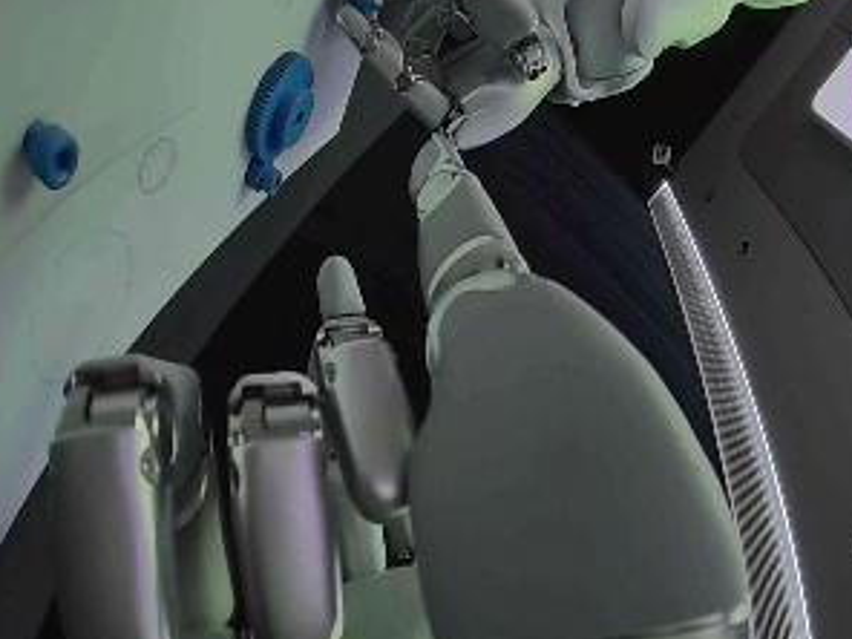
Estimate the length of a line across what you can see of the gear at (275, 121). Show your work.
Physical span ≈ 7.8 cm
Opposite edges: (250, 186), (302, 55)
Span in pixels = √((302 - 250)² + (186 - 55)²) = 141 px
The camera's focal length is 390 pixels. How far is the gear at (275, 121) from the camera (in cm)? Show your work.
Depth = focal length × physical span / span in pixels = 390 × 7.8 / 141 = 21.6 cm
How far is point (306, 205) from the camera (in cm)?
42.8
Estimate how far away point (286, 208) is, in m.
0.367
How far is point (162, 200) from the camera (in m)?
0.162
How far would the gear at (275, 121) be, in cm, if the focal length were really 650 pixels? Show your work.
Depth = focal length × physical span / span in pixels = 650 × 7.8 / 141 = 36.0 cm
